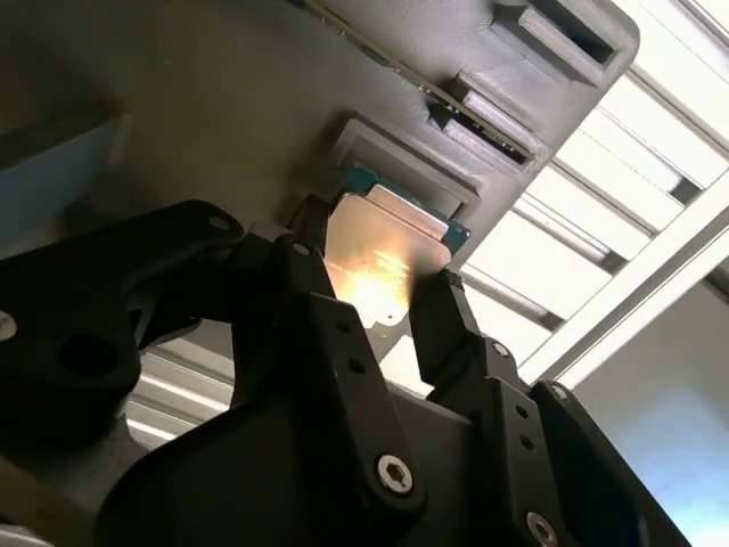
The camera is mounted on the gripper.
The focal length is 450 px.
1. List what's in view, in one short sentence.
A black gripper, a shiny square metal-topped chip, a grey slotted holder, a thin circuit board, a blue block-like object and pale metal slats.
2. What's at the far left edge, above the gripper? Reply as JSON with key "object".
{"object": "blue block-like object"}
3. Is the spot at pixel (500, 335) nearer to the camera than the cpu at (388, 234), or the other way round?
the cpu at (388, 234)
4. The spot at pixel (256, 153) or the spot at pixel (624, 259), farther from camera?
the spot at pixel (624, 259)
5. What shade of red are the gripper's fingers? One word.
Black
